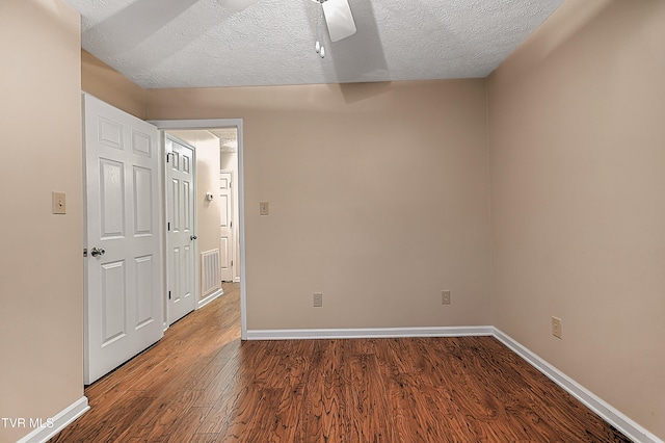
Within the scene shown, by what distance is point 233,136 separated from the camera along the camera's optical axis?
5.30 meters

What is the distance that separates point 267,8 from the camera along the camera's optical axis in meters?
2.07

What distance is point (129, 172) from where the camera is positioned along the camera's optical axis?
283 cm

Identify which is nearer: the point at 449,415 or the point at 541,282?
the point at 449,415

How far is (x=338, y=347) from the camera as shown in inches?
118

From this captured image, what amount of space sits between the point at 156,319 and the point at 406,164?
2.71 meters

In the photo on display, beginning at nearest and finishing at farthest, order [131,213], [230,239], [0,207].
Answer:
[0,207] < [131,213] < [230,239]

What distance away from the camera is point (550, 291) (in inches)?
92.8

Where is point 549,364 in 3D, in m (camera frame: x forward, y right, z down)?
(2.36, 1.45, 0.96)

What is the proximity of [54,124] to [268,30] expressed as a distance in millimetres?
1371

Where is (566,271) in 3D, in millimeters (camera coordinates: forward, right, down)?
(2184, 1459, 314)

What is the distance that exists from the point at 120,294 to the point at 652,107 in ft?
11.2

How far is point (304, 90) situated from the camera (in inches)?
129

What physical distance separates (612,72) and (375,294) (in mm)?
2315

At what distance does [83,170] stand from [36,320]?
3.45ft

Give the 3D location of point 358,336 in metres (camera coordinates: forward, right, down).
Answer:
(3.26, 0.25, 1.07)

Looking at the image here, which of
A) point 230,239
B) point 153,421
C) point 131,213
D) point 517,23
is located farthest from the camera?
point 230,239

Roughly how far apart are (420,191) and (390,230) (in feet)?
1.49

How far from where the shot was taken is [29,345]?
172 centimetres

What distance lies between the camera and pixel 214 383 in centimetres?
239

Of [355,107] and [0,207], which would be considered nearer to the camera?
[0,207]

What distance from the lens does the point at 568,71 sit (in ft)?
6.93

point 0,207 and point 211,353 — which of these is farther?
point 211,353
